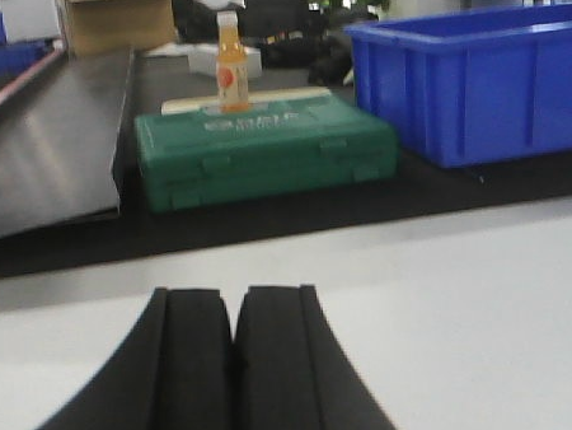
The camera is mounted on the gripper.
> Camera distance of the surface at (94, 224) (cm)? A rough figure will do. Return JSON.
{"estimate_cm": 78}
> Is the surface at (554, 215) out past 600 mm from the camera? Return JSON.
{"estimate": true}
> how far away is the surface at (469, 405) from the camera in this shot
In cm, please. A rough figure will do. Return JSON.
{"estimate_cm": 49}
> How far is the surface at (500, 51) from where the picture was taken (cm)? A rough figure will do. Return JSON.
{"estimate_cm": 83}
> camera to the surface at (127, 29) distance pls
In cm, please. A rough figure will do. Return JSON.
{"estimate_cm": 260}
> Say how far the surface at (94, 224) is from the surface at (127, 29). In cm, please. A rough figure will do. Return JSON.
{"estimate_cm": 203}
